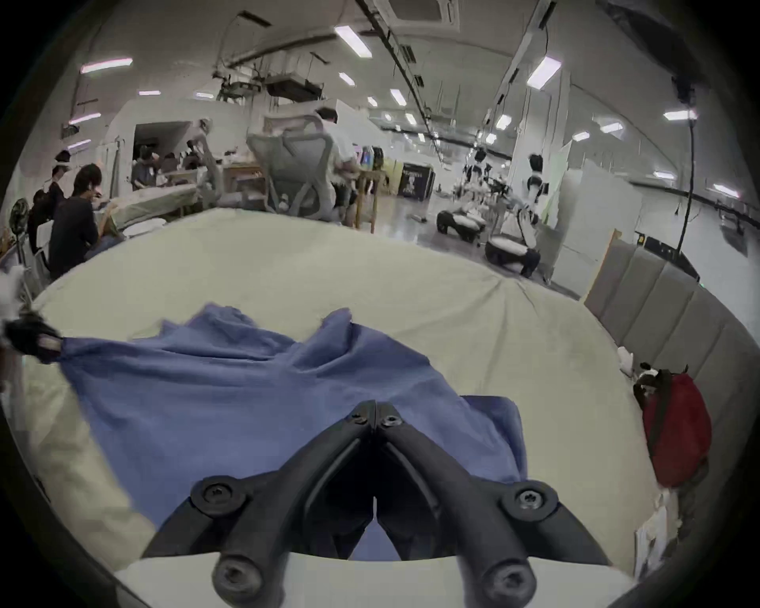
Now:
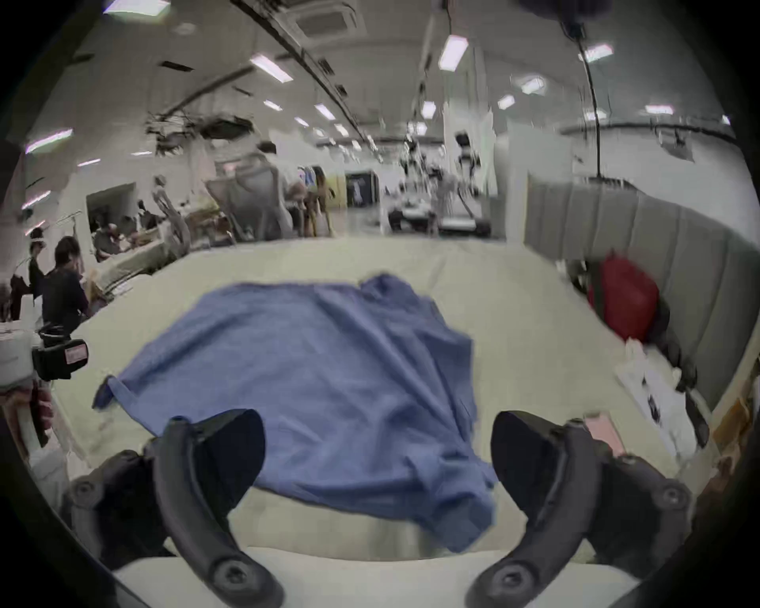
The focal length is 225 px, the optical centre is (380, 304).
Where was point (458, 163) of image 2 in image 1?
[526, 186]
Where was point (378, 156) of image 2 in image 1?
[439, 154]
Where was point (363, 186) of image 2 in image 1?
[418, 180]
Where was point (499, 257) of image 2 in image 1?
[564, 323]
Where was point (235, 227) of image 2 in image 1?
[271, 191]
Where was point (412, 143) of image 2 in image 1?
[480, 150]
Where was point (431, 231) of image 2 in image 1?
[477, 245]
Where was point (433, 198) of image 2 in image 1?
[486, 211]
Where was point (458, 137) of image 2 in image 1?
[532, 159]
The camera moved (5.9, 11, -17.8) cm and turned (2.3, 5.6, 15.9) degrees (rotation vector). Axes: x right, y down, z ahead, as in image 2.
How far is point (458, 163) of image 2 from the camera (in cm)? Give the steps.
Match in image 1: (526, 186)
Lens distortion: too large to triangulate
Depth by eye ≈ 240.7 cm
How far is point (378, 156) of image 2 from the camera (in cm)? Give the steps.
Match in image 1: (439, 154)
Lens distortion: too large to triangulate
Depth by eye ≈ 642.6 cm
